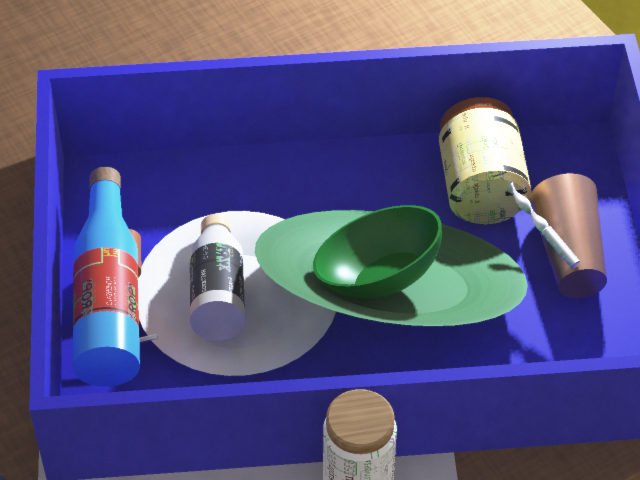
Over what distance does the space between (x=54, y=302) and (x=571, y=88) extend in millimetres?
577

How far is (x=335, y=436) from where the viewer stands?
4.756 ft

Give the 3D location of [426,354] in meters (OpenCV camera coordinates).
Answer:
(0.101, 0.109, 1.654)

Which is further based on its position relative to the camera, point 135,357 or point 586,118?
point 586,118

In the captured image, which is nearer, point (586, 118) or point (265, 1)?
point (586, 118)

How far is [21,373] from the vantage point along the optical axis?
1.65m

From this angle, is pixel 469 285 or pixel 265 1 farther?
pixel 265 1

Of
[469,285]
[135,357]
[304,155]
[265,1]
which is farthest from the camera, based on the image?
[265,1]

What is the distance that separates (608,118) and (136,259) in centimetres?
53.9

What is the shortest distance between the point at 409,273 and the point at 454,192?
0.18 meters

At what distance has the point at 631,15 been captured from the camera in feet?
9.31

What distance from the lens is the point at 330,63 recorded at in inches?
68.25

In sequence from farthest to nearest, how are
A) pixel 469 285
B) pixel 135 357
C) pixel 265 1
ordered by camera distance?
1. pixel 265 1
2. pixel 469 285
3. pixel 135 357

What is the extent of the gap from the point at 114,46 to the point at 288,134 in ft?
0.79

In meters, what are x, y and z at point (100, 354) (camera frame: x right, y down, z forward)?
(-0.195, 0.102, 1.541)

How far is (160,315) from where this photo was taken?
166.7 centimetres

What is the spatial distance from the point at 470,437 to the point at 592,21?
1.908 feet

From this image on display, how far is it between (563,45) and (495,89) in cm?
8.6

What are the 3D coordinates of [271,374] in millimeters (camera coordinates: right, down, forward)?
(-46, 127, 1640)

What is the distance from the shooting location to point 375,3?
1.95 metres

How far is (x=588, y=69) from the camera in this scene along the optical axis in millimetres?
1772

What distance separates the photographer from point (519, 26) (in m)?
1.93

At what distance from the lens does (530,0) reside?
195.7 cm
